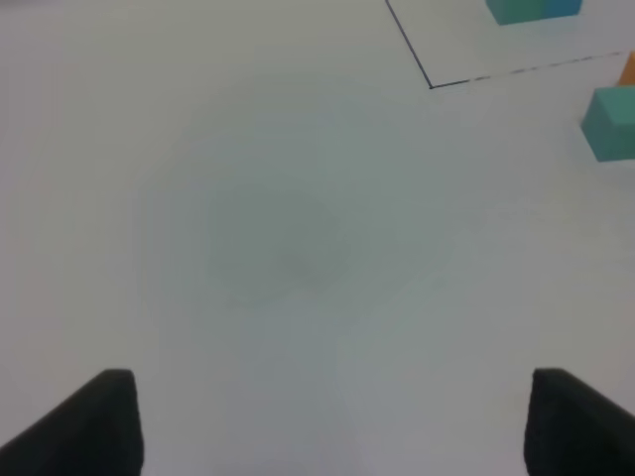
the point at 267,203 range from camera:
469 mm
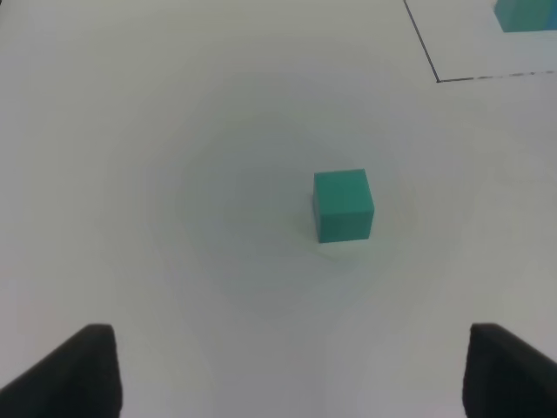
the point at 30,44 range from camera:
576 mm
